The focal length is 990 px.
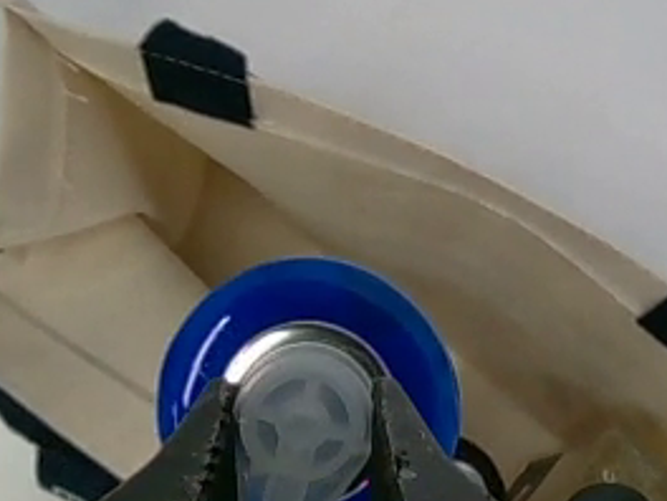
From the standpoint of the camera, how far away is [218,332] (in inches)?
6.54

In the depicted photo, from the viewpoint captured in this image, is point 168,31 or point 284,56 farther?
point 284,56

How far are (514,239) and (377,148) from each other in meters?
0.058

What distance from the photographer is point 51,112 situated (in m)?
0.356

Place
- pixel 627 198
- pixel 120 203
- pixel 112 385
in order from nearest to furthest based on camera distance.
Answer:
pixel 112 385 → pixel 120 203 → pixel 627 198

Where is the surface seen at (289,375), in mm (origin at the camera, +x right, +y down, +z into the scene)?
(-6, 17, 138)

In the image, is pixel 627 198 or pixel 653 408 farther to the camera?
pixel 627 198

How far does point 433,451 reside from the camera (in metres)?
0.113

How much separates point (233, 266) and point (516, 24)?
0.237 m

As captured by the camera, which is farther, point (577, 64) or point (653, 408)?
point (577, 64)

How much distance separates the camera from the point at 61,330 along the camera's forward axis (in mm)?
384

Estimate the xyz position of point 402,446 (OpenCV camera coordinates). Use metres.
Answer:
(0.008, 0.023, 0.115)

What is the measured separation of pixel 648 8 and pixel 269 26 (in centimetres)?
24.1

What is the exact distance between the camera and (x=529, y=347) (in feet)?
1.454

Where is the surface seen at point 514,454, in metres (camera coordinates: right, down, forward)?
(0.099, 0.111, 0.540)

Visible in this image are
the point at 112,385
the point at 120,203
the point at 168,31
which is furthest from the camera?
the point at 120,203

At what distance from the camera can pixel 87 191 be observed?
38.3 cm

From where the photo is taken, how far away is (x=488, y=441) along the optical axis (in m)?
0.541

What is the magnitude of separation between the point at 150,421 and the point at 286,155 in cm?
10.6

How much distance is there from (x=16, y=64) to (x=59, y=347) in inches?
4.26

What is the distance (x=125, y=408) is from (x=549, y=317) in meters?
0.166

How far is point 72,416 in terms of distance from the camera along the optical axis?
36.1 centimetres

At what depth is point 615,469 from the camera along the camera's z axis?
1.266ft
